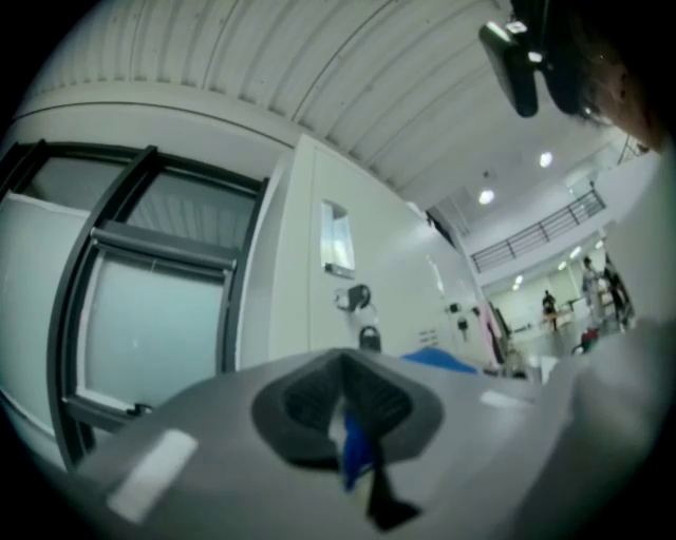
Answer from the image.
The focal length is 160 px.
Camera-to-point (481, 248) range? [inches] Tell me briefly. 196.1in, roughly.
Estimate how far point (356, 191) lies from point (315, 166) in the physical scene. [inches] Tell me briefly. Around 3.3in, point to point.
What is the depth value of point (356, 191)? [inches] Tell me briefly. 10.3in from the camera.
How far away does point (237, 205) sit from the point where this was shot? [inches] Answer in a sentence. Point (237, 205) sits about 39.3in away.
